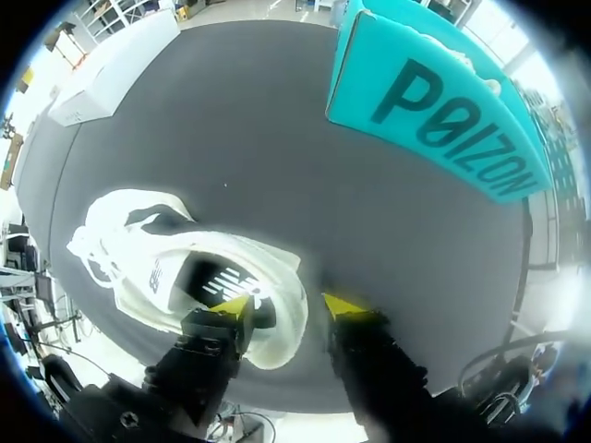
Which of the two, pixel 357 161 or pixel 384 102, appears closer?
pixel 384 102

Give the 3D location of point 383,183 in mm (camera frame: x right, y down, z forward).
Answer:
(114, -49, 213)

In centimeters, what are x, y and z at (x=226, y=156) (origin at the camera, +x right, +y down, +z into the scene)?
(-7.3, -8.0, 21.2)

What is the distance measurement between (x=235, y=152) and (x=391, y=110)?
18.5 cm

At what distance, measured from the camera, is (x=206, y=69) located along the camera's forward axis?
0.751 ft

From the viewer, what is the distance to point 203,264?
15.5 centimetres

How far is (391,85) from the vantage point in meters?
0.129

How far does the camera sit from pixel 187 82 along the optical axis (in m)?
0.226

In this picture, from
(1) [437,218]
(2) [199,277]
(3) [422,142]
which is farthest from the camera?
(1) [437,218]

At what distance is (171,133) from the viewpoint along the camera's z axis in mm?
215

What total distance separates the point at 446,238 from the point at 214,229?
0.995ft

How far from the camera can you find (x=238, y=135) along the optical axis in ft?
0.706

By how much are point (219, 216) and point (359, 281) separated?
0.561ft

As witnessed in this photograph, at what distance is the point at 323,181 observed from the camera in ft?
0.692

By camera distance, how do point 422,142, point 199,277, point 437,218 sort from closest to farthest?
point 199,277
point 422,142
point 437,218

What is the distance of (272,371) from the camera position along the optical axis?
7.39 inches

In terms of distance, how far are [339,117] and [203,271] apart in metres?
0.224

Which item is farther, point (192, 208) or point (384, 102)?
point (192, 208)

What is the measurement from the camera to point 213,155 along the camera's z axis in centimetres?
21.2

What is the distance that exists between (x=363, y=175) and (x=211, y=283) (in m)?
0.197

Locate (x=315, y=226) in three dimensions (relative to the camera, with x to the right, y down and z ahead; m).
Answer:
(0.028, 0.003, 0.206)

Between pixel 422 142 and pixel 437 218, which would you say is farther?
pixel 437 218
